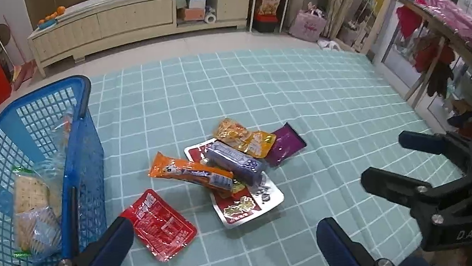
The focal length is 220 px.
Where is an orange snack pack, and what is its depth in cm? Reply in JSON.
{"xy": [164, 168], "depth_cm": 23.6}
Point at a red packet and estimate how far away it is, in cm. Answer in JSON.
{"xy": [162, 228], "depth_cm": 23.0}
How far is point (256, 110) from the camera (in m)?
0.364
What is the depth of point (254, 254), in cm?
22.4
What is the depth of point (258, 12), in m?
1.375
